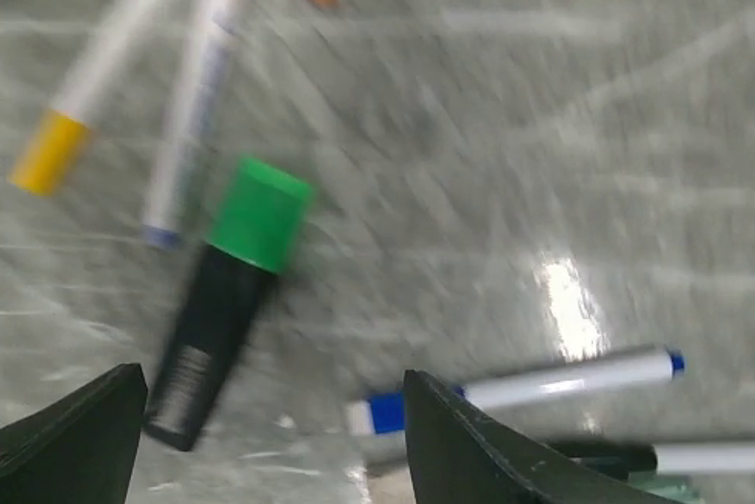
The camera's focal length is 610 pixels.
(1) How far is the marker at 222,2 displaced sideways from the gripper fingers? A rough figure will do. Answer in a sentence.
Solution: The lateral move that lines the hand up with the marker at 222,2 is 0.02 metres left.
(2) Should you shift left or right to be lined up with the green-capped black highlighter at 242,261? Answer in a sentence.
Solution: To reach the green-capped black highlighter at 242,261, the hand has to go left.
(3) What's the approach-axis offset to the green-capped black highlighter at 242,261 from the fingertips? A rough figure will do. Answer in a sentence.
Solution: Counting only the direction the gripper points, the green-capped black highlighter at 242,261 is ahead of the jaw tips by 0.06 metres.
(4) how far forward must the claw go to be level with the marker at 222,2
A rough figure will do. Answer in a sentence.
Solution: Only counting the approach direction, the marker at 222,2 is forward of the fingertip plane by 0.13 metres.
